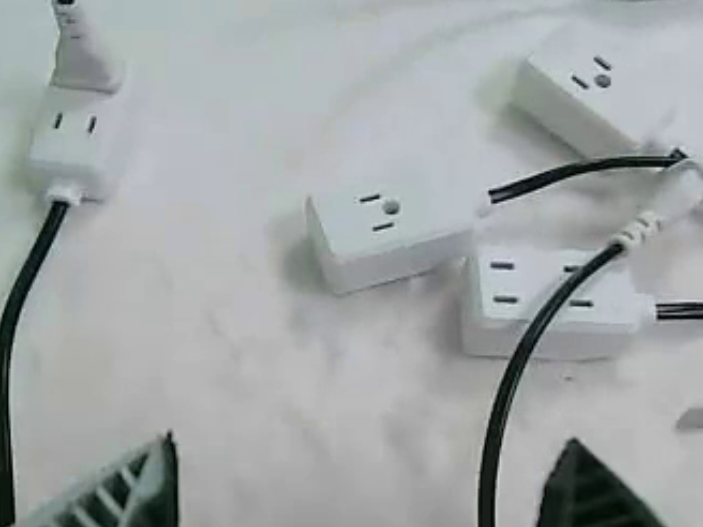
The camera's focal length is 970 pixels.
Quick one: depth of the spot at (682, 365)? Reply in plain English.
I'd say 30.7 centimeters.
Guess how far the spot at (208, 249) is from the lens. Reply in plain English.
Maybe 32.4 centimeters.
Straight-line distance, the socket at pixel (71, 129) to the spot at (88, 256)? Reply in plain English.
Somewhere around 4.4 centimeters.
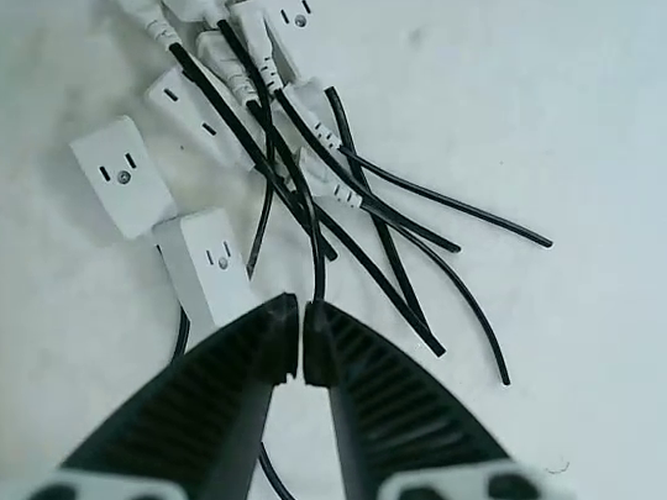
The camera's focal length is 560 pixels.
Quick one: depth of the spot at (257, 245)? Reply in plain English.
I'd say 26.2 centimeters.
Guess how far the plugs at pixel (150, 6) is from the lens. Reply in plain English.
Maybe 24.6 centimeters.
Straight-line distance, the spot at (397, 100) to the plugs at pixel (150, 6)? Reply in plain English.
Somewhere around 12.4 centimeters.
